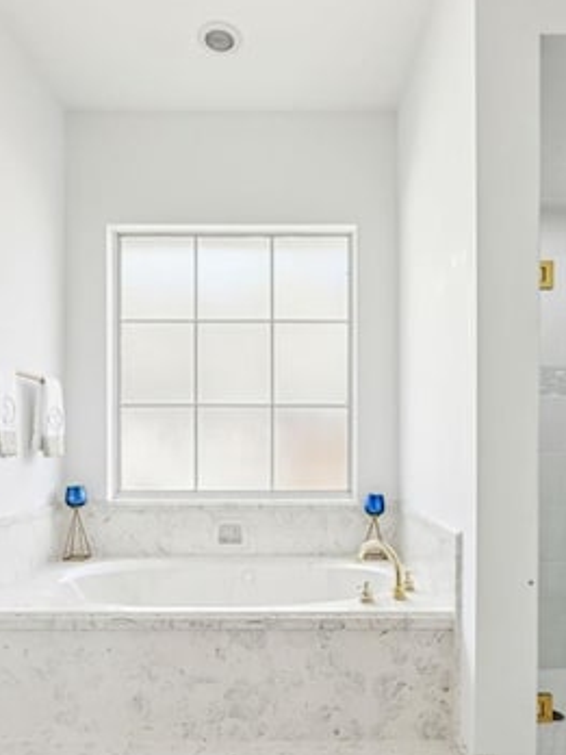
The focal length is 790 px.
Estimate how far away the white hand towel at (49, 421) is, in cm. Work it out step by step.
Opposite edges: (50, 376), (49, 457)
Actual size ≈ 32.9 cm
Apparent size = √((50 - 49)² + (457 - 376)²) = 81 px
Depth = focal length · actual size / apparent size = 790 · 32.9 / 81 = 320.9 cm
